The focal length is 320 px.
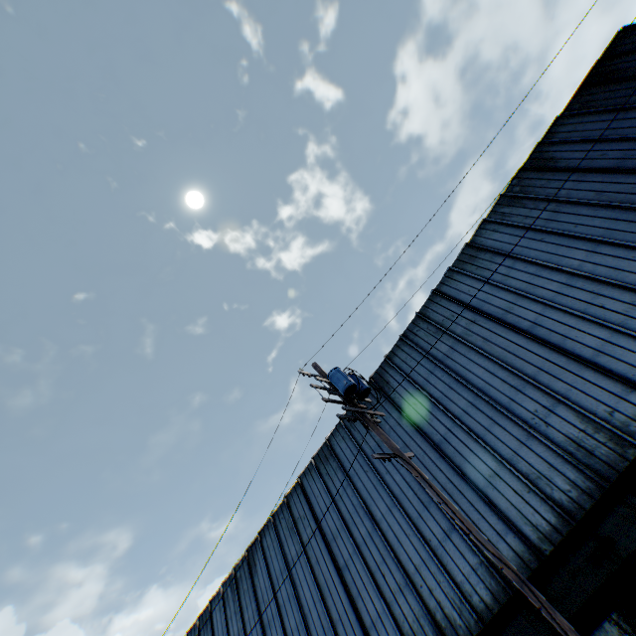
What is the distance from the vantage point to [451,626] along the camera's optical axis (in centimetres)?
1052

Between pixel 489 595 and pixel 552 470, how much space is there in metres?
4.45

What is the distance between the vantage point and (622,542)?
869 cm

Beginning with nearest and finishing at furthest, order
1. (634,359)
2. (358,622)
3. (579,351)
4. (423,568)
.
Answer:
(634,359)
(579,351)
(423,568)
(358,622)

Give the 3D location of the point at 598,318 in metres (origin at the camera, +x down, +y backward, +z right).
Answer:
(0.02, -10.95, 9.66)

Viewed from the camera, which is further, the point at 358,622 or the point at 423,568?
the point at 358,622

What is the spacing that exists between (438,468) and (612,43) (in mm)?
20906

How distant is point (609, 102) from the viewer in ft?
45.1

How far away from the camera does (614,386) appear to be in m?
9.95

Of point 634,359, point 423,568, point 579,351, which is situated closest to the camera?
point 634,359

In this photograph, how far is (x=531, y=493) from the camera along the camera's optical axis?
34.1 ft

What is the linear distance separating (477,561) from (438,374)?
6.82 metres

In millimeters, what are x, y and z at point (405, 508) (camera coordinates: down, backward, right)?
(7887, -13180, 3645)

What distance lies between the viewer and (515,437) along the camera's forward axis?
11.3 metres

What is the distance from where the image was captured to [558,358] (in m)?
11.3

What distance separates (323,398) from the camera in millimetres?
8867

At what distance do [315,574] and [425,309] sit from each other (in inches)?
548

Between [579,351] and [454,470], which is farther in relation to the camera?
[454,470]

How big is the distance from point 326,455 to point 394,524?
514 centimetres

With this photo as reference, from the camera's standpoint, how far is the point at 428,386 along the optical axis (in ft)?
48.1

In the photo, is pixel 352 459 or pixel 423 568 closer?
pixel 423 568

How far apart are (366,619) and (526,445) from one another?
9324 millimetres

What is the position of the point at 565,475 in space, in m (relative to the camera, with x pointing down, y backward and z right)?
(4.93, -9.95, 7.75)
